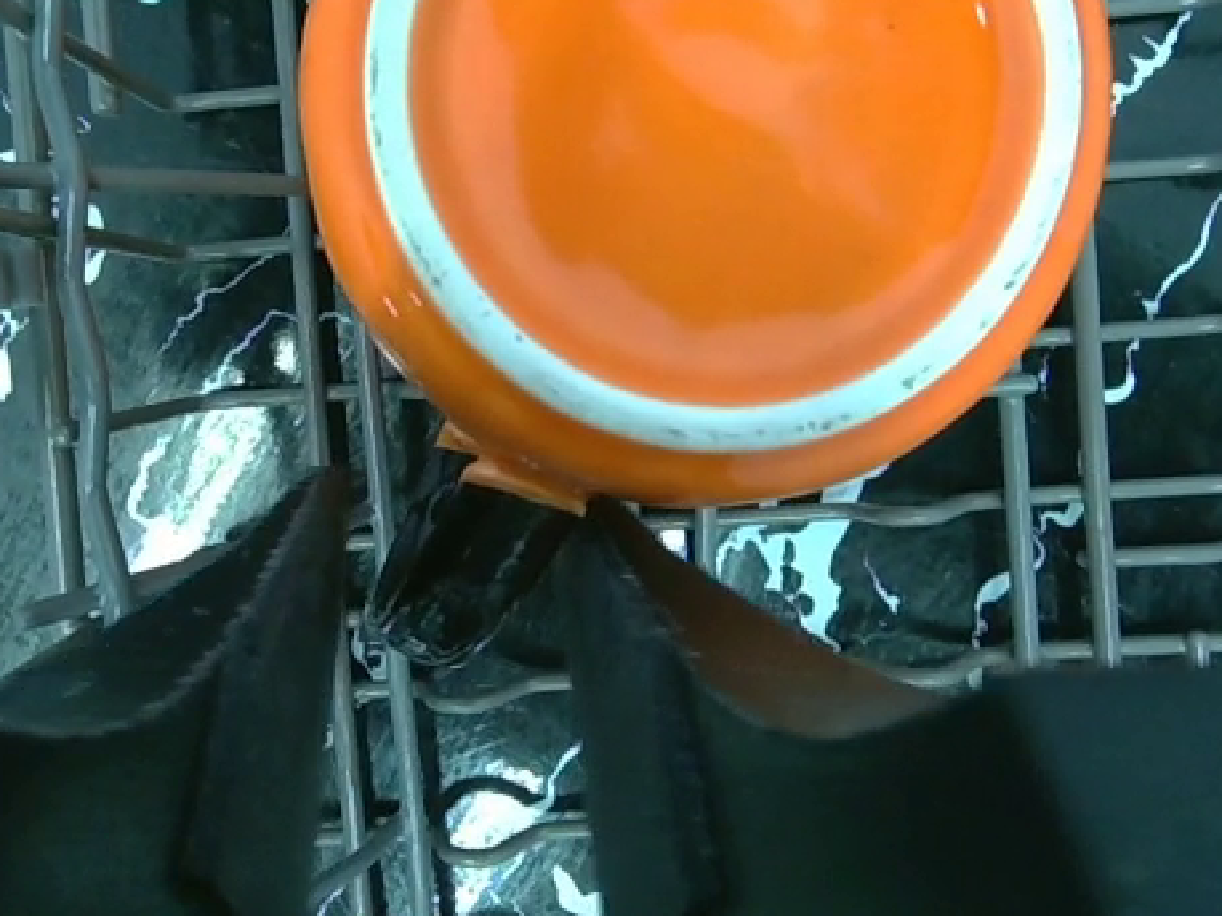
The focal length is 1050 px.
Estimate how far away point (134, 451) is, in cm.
20.8
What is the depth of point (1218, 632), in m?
0.190
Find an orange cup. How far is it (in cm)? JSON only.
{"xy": [706, 57], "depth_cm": 10.4}
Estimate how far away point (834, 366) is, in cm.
10.0
